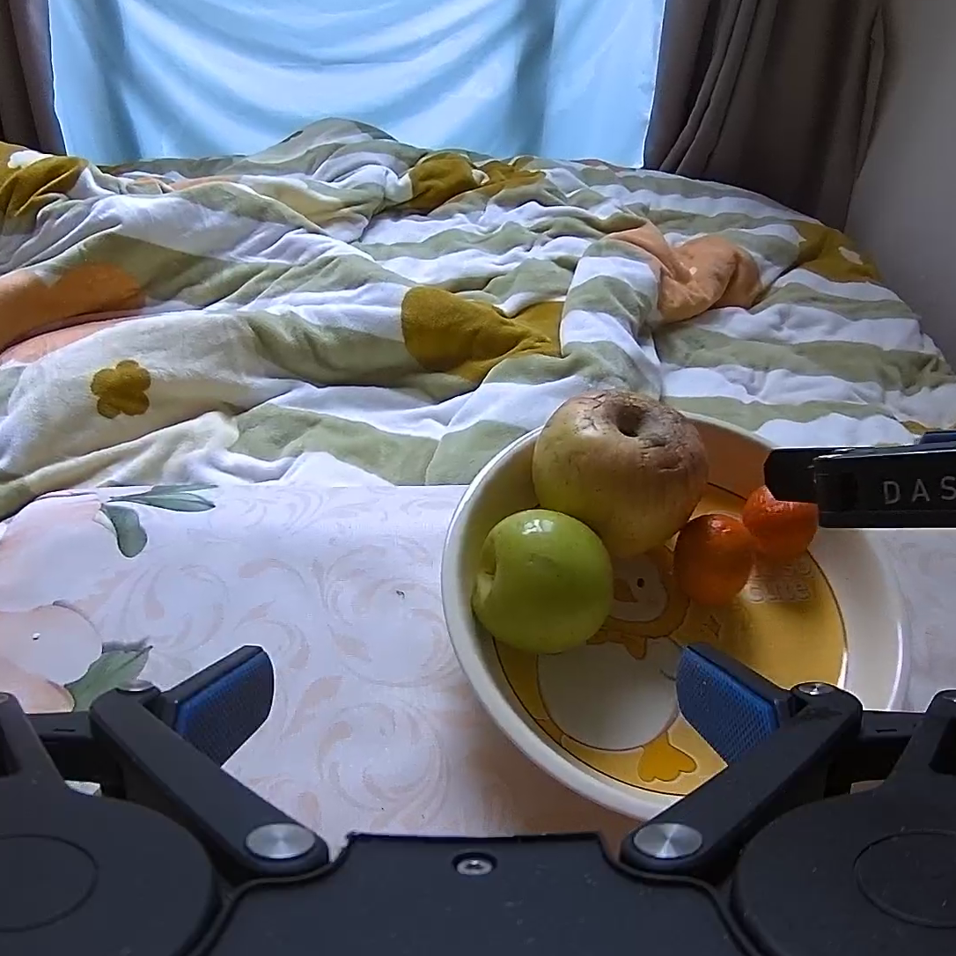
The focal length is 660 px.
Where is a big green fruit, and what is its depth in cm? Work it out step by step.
Pixel: (544, 569)
Edges: (529, 651), (559, 512)
Size in pixels = √((559 - 529)² + (651 - 512)²) = 142 px
True size ≈ 5.1 cm
Depth = focal length · true size / size in pixels = 660 · 5.1 / 142 = 23.7 cm
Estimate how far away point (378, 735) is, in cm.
23.1
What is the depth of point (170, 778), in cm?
7.1
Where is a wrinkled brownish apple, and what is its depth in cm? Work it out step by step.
Pixel: (622, 462)
Edges: (551, 417), (689, 515)
Size in pixels = √((689 - 551)² + (515 - 417)²) = 169 px
True size ≈ 6.7 cm
Depth = focal length · true size / size in pixels = 660 · 6.7 / 169 = 26.2 cm
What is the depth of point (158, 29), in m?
0.982
